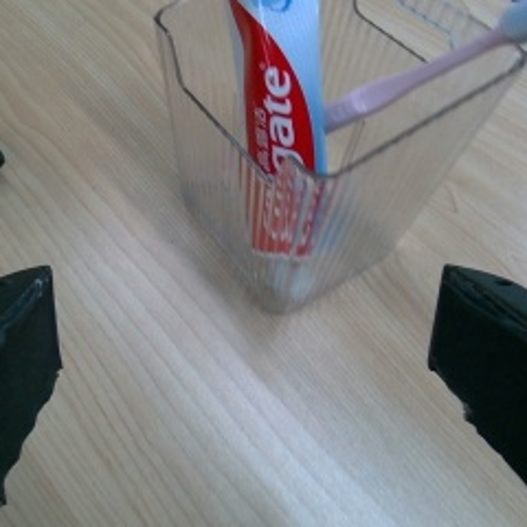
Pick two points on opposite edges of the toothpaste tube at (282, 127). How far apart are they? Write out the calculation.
True size ≈ 3.1 cm
Edge pixels: (247, 129), (324, 126)
Size in pixels = √((324 − 247)² + (129 − 126)²) = 77 px
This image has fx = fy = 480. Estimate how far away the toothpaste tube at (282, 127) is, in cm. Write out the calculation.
Distance = focal length × true size / size in pixels = 480 × 3.1 / 77 = 19.3 cm
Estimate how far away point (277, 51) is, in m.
0.18
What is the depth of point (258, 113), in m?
0.20
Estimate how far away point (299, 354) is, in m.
0.23
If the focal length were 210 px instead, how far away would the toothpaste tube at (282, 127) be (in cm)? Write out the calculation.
Distance = focal length × true size / size in pixels = 210 × 3.1 / 77 = 8.5 cm
